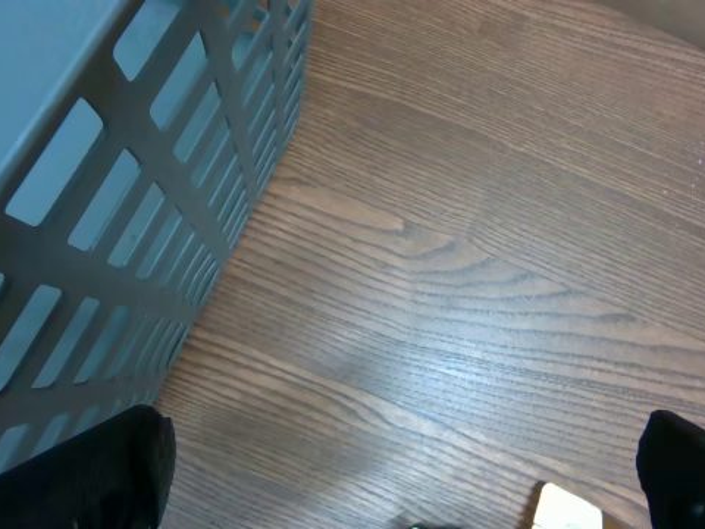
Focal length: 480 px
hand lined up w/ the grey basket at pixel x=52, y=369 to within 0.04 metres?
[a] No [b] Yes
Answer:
a
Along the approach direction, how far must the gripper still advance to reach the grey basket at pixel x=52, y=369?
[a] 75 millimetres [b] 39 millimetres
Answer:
b
